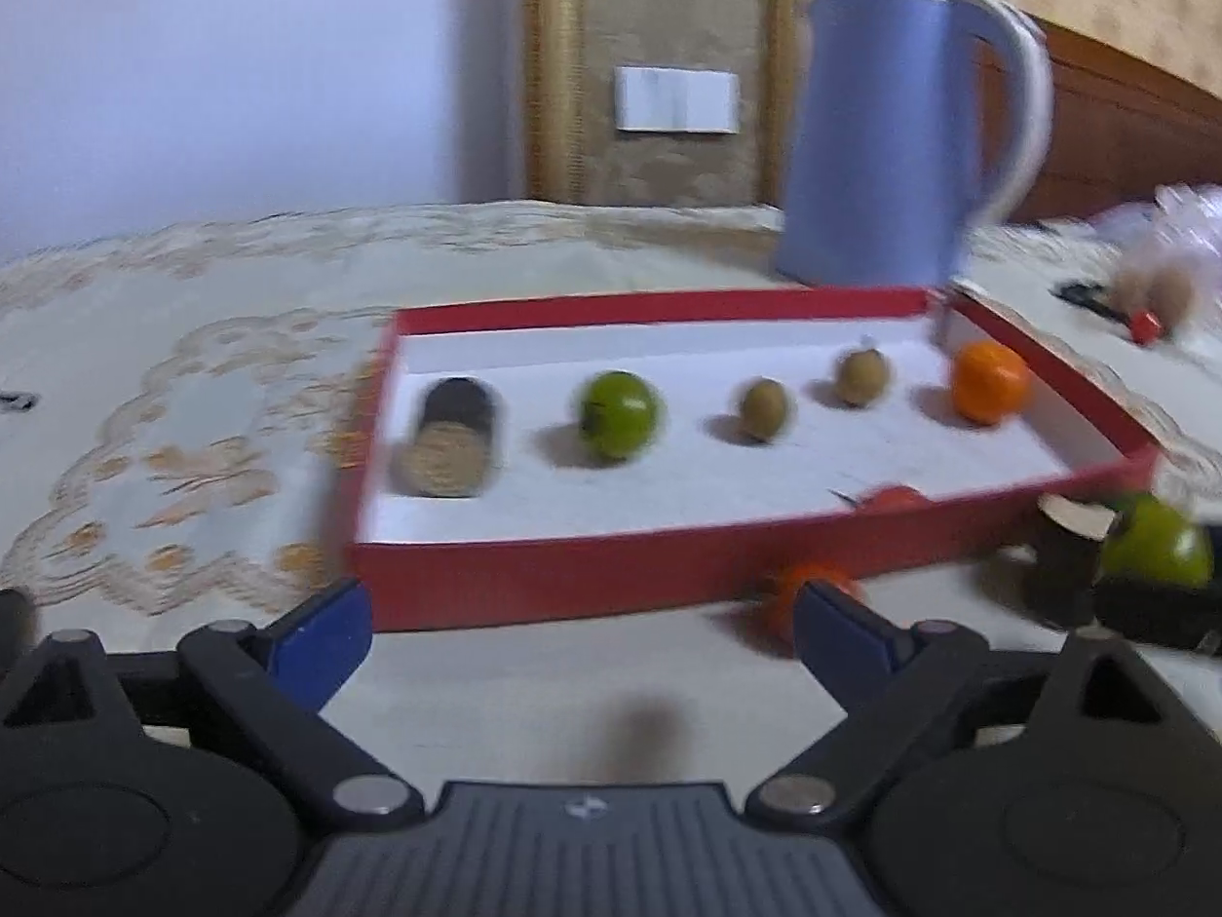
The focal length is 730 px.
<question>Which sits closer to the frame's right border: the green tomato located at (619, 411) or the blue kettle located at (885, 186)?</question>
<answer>The blue kettle.</answer>
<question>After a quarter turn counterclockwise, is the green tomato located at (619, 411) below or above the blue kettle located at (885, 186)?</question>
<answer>Below.</answer>
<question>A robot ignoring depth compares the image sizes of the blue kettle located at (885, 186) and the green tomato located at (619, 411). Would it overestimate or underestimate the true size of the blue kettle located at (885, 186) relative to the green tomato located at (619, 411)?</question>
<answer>Underestimate.</answer>
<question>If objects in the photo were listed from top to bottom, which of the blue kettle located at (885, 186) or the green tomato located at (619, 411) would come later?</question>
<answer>The green tomato.</answer>
